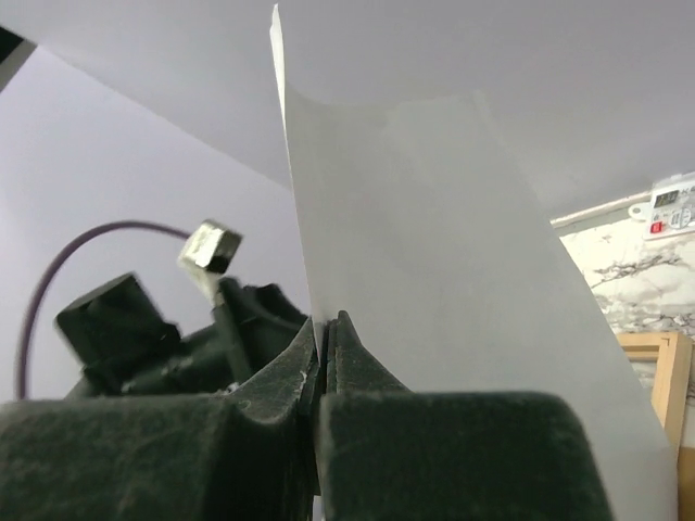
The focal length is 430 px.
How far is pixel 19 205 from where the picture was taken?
0.767 m

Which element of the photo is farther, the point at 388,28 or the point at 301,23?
the point at 301,23

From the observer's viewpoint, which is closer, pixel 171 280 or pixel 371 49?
pixel 371 49

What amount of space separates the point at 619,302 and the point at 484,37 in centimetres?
32.6

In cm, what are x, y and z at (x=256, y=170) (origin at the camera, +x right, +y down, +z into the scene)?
(-20.8, -20.4, 93.8)

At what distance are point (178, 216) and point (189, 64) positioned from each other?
307 mm

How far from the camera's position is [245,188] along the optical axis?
3.061 ft

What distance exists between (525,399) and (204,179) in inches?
37.20

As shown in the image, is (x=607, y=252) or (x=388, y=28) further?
(x=607, y=252)

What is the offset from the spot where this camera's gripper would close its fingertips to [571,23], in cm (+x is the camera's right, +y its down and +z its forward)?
(20.5, -23.6, 22.9)

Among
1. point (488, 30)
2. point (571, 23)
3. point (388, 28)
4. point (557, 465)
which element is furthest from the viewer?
point (388, 28)

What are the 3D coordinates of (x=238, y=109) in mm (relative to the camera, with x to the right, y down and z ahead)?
(-198, -272, 745)

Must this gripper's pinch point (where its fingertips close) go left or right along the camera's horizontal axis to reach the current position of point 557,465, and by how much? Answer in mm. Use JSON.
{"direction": "right", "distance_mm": 21}

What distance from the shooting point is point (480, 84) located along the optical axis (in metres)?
0.480

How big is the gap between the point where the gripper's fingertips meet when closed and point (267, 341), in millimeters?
184

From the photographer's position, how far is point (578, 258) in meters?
0.572

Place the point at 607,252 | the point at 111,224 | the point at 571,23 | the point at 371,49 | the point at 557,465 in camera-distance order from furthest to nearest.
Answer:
1. the point at 111,224
2. the point at 607,252
3. the point at 371,49
4. the point at 571,23
5. the point at 557,465

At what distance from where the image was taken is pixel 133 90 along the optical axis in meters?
0.831

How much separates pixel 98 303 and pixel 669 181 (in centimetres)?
60.9

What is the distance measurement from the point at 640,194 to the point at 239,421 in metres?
0.622

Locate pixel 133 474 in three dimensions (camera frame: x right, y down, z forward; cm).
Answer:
(-1.6, 1.5, 3.0)

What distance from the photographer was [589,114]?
0.459 metres

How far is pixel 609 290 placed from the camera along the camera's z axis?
500mm

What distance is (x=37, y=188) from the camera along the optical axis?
78.1 cm

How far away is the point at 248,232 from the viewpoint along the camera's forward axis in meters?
0.919

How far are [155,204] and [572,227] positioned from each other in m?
0.760

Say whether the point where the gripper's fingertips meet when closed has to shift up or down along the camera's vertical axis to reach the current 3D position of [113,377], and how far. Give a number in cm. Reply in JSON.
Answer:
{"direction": "down", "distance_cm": 7.5}
